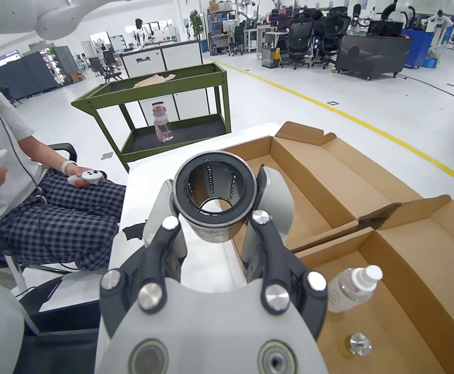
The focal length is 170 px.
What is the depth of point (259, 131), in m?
0.647
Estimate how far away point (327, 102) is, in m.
2.141
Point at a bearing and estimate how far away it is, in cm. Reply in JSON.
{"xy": [216, 227], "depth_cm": 9.7}
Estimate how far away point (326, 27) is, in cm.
293.6
